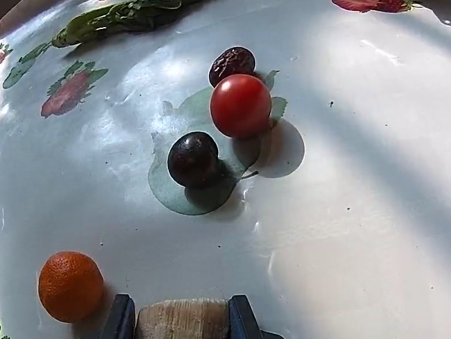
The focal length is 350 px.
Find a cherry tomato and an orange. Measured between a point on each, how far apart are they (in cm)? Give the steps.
Cherry tomato: at (240, 100), depth ≈ 15.0 cm
Orange: at (70, 282), depth ≈ 14.0 cm
Gap in the image plane ≈ 10.9 cm
Depth gap = 15.0 − 14.0 = 1.0 cm
Straight-line distance = √(gap in the image plane² + depth gap²) = √(10.9² + 1.0²) = 10.9 cm
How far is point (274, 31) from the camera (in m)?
0.203
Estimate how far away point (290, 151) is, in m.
0.151
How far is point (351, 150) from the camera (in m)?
0.136
